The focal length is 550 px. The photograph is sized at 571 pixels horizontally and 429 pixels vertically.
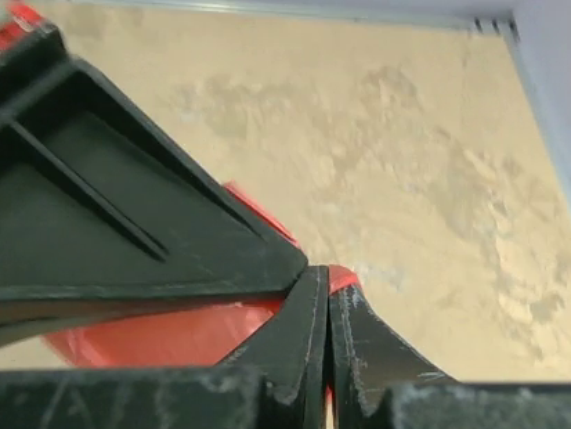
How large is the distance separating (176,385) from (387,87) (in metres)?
0.67

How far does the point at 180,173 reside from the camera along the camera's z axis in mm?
147

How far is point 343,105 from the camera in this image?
64.4cm

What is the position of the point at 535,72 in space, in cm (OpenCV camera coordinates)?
(35.2, -20.0, 73.3)

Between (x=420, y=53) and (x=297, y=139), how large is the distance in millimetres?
232

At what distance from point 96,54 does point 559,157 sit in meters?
0.57

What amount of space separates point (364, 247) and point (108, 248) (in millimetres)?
446

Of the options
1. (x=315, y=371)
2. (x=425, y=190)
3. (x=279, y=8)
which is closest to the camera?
(x=315, y=371)

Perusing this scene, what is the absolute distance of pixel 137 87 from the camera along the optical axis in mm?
603

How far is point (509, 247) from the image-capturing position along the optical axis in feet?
1.96

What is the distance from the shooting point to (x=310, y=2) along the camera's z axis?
750 millimetres

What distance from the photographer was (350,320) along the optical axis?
0.10 m

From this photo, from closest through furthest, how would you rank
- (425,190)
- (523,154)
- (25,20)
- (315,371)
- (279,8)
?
(315,371), (25,20), (425,190), (523,154), (279,8)

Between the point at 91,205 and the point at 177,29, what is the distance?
560 mm

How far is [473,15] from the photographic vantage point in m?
0.79

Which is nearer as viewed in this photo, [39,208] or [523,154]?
[39,208]

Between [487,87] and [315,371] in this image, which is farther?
[487,87]

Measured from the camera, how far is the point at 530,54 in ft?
2.45

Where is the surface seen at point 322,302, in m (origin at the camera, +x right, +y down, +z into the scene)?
(0.008, 0.018, 0.114)

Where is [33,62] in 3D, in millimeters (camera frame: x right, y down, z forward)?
(-60, -36, 136)

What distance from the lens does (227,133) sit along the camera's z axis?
59.7 centimetres

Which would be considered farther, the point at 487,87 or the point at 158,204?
the point at 487,87
